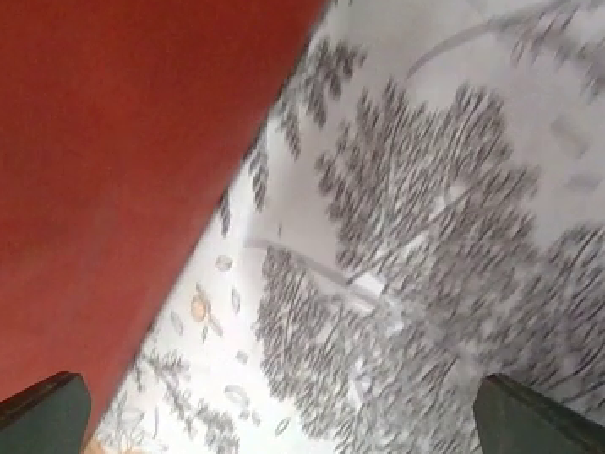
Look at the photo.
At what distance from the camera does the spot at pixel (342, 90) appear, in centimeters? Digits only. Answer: 17.0
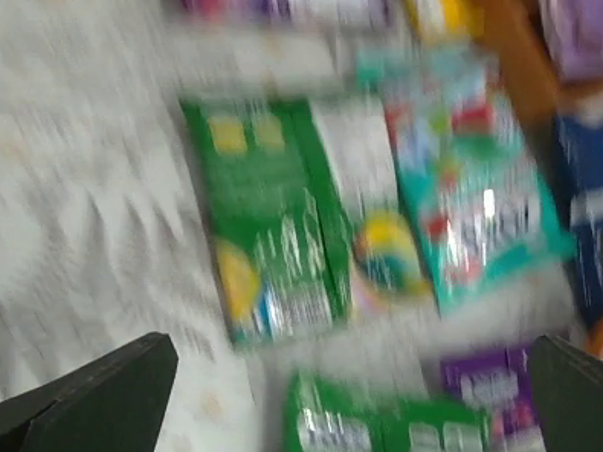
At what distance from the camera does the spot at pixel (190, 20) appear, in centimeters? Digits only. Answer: 37.9
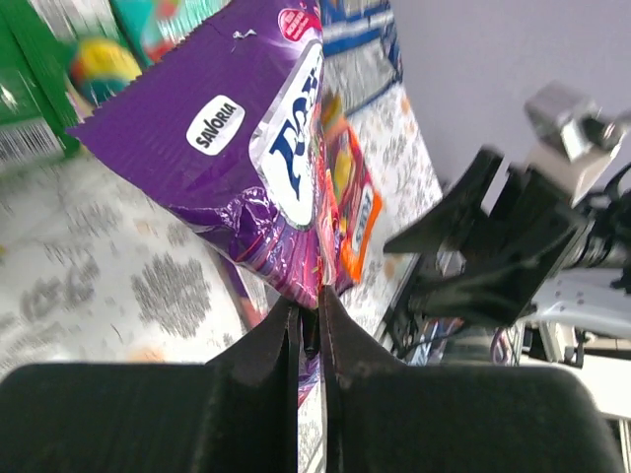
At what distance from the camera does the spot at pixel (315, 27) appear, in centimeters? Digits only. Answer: 13.3
